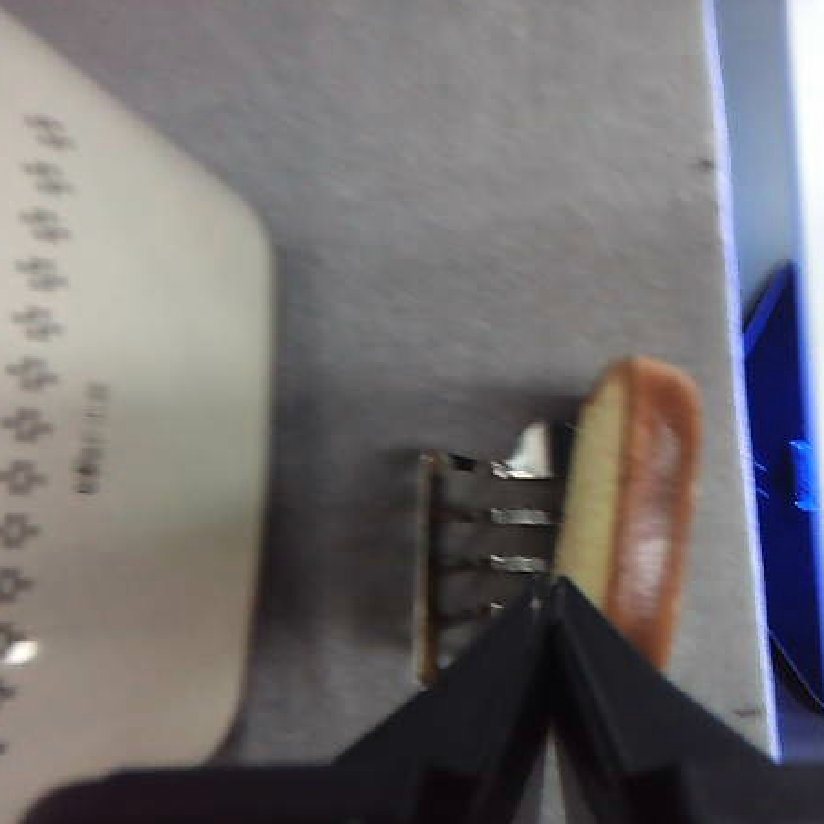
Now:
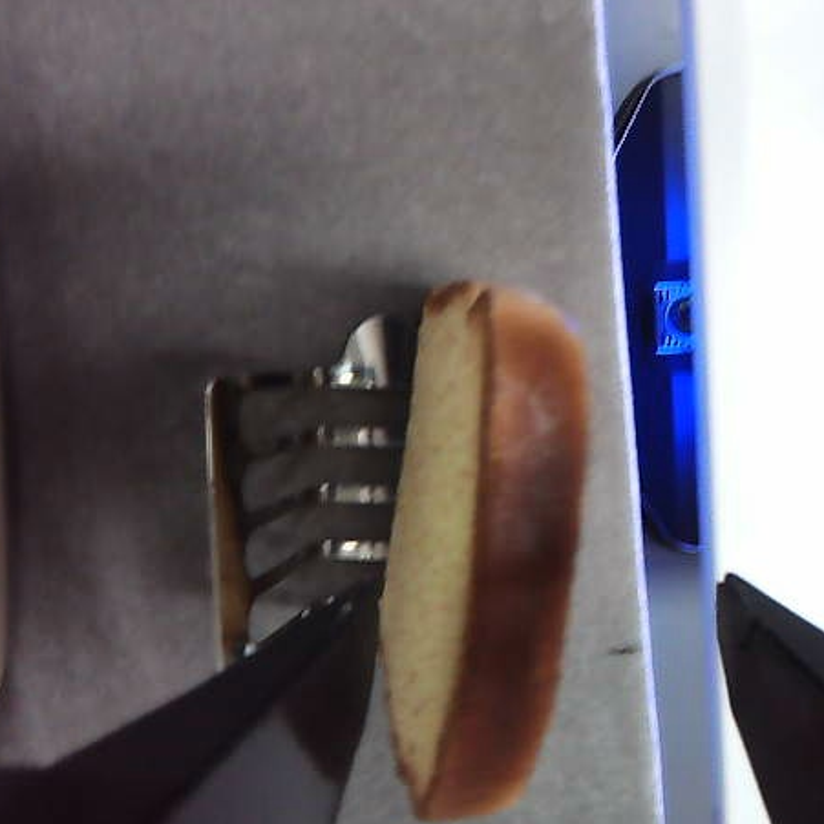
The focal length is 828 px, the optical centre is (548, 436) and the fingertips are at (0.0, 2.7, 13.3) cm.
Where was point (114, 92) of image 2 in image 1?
[367, 266]
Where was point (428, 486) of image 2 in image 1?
[584, 495]
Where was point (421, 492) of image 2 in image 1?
[579, 501]
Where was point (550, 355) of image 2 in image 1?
[674, 395]
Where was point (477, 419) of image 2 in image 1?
[623, 441]
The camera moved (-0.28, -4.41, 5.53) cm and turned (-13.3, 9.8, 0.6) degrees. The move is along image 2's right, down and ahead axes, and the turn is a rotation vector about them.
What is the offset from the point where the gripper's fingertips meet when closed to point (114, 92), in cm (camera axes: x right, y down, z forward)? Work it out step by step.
Match in image 1: (367, 266)
Lens distortion: small
Without the rotation = (367, 266) rotated by (13.3, -9.8, -0.6) degrees = (185, 37)
Disparity in x = 185 - 114 = 71 px
Pixels from centre = 185 - 548 = -363 px
Depth = (focal length * move right - pixels from centre * move ahead) / disparity = (828 * (-0.28) - (-363) * 5.53) / 71 = (-231.84 - (-2007.39)) / 71 = 1775.55 / 71 = 25.0 cm
Right of the camera = (x - centre x) * depth / focal length = (114 - 548) * 25.0 / 828 = -13.1 cm
Down from the camera = (y - centre y) * depth / focal length = (92 - 436) * 25.0 / 828 = -10.4 cm
From the fingertips = (right, down, depth) - fingertips = (-13.1, -10.4, 25.0) - (0.0, 2.7, 13.3) = (-13.1, -13.1, 11.7) cm
Would closing now pinch that exact spot? no
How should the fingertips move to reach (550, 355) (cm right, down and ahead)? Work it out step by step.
Match in image 1: (674, 395)
Lens distortion: small
Without the rotation = (674, 395) rotated by (13.3, -9.8, -0.6) degrees = (531, 197)
Disparity in y = 197 - 355 = -158 px
Pixels from centre = 197 - 436 = -239 px
Depth = (focal length * move down - pixels from centre * move ahead) / disparity = (828 * (-4.41) - (-239) * 5.53) / (-158) = (-3651.48 - (-1321.67)) / (-158) = -2329.81 / (-158) = 14.7 cm
Right of the camera = (x - centre x) * depth / focal length = (550 - 548) * 14.7 / 828 = 0.0 cm
Down from the camera = (y - centre y) * depth / focal length = (355 - 436) * 14.7 / 828 = -1.4 cm
From the fingertips = (right, down, depth) - fingertips = (0.0, -1.4, 14.7) - (0.0, 2.7, 13.3) = (0.0, -4.1, 1.4) cm
Would closing now pinch that exact spot? no
